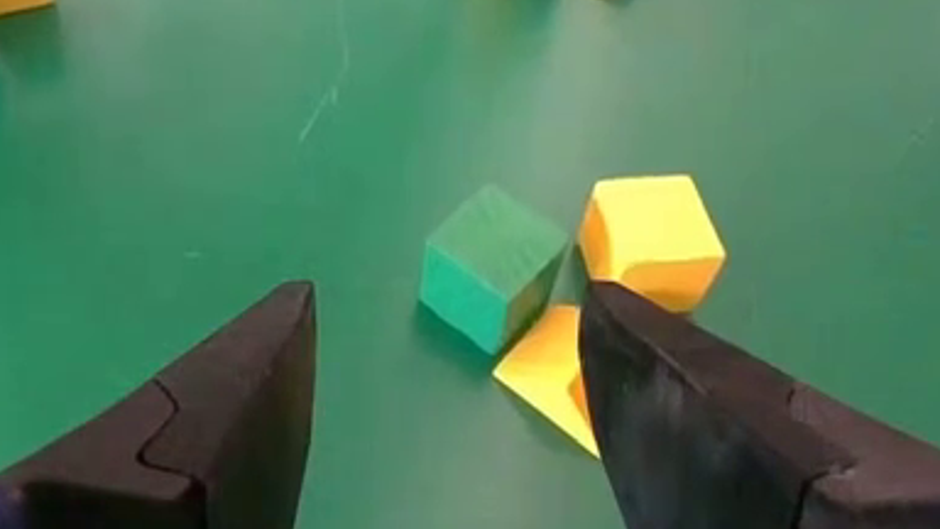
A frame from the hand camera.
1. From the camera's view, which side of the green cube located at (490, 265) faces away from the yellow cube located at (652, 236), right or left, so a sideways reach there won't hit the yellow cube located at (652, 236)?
left
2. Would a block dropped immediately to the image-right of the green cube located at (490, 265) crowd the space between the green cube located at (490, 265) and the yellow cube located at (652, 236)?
yes
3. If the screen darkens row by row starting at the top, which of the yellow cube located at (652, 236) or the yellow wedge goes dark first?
the yellow cube
